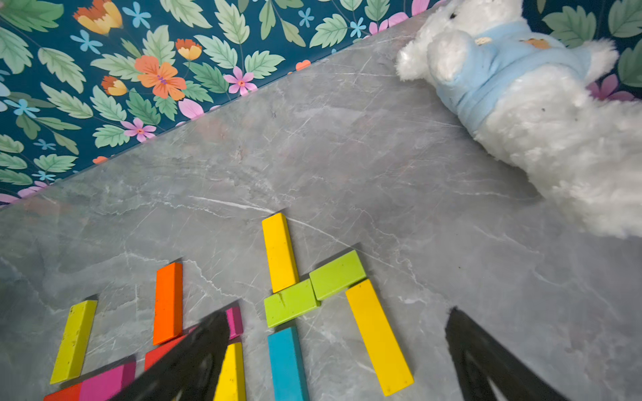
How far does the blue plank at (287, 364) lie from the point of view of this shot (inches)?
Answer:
About 9.1 in.
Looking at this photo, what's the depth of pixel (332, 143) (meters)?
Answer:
0.348 m, roughly.
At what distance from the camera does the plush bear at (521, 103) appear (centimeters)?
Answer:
Roughly 19.5 cm.
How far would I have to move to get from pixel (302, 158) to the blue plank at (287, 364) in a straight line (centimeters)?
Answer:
I'd say 24.7 cm.
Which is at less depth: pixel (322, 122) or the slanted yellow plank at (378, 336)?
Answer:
The slanted yellow plank at (378, 336) is nearer the lens.
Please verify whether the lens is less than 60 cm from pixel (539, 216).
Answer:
Yep
